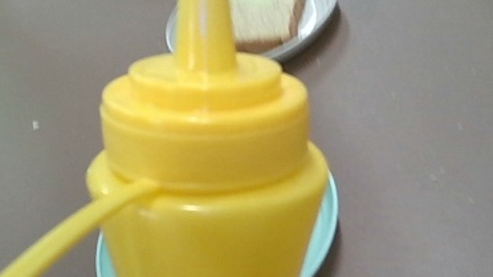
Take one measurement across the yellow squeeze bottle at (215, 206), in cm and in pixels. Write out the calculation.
True size ≈ 4.0 cm
Opposite edges: (106, 238), (326, 174)
Size in the image = √((326 − 106)² + (238 − 174)²) = 229 px
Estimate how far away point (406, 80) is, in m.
0.464
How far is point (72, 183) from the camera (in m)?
0.519
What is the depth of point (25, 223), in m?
0.504
